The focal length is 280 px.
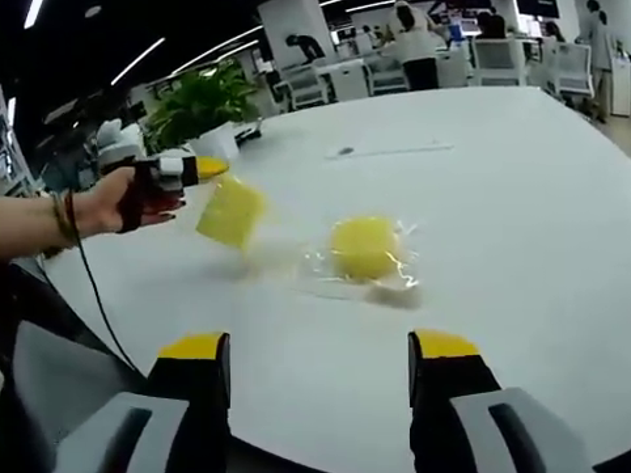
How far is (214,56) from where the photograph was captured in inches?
187.82

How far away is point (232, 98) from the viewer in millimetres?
757

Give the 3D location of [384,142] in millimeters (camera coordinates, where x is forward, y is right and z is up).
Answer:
(623, 166, 225)

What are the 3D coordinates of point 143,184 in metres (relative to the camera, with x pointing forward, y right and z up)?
(0.303, -0.223, 0.064)

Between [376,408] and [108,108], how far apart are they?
6760mm

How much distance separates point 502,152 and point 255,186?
0.546 m

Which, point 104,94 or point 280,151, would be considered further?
point 104,94

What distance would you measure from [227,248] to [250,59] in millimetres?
5952

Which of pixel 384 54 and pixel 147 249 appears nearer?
pixel 147 249

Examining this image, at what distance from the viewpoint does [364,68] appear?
2.714 m

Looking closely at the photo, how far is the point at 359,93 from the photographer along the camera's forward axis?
2897 mm

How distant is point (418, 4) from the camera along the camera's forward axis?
424.9cm

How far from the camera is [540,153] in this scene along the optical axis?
1.277 ft

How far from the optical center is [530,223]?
28.5 centimetres

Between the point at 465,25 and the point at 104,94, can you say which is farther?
the point at 104,94

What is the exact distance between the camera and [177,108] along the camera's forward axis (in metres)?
0.699

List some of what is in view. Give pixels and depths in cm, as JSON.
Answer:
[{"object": "white bench", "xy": [525, 245], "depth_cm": 26.5}, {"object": "squarish block", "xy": [231, 212], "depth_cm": 35.6}, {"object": "rounder block", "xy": [365, 246], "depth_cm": 30.8}]

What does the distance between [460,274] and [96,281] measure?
0.746 m
